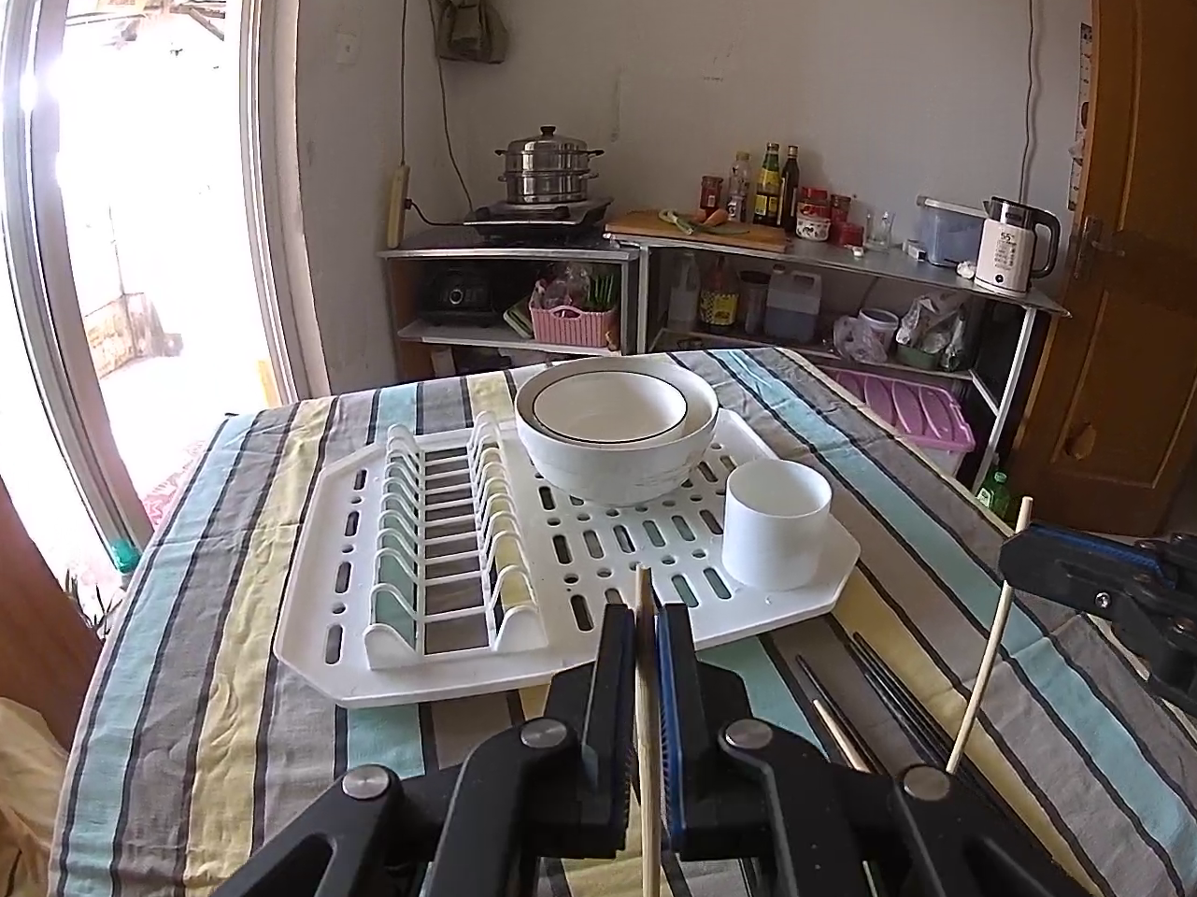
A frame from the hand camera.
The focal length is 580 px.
**Question:** In a left-right mirrored copy of the photo, which side of the white cup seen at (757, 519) is the kettle on, left or right?
**Answer:** left

**Question:** If I want a cropped picture showing the kettle without the white cup, should I cut from the left or right side?
**Answer:** left

**Question:** When grasped by the same hand, would the white cup stick out less far from the fingers than the kettle?
**Answer:** yes

